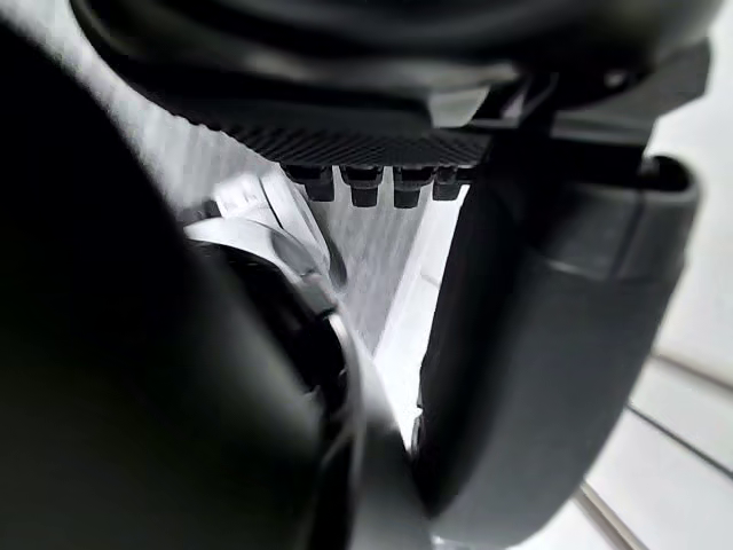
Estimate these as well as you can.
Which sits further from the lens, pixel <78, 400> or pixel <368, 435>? pixel <368, 435>
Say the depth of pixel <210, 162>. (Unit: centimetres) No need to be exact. 59
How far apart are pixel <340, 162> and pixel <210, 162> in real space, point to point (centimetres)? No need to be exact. 62
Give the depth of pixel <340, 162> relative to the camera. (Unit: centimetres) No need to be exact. 8
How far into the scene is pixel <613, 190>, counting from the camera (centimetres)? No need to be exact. 4
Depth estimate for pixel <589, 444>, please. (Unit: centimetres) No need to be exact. 6
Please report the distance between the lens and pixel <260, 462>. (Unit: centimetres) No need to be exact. 5
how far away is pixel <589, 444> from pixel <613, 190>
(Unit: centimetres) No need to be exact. 4
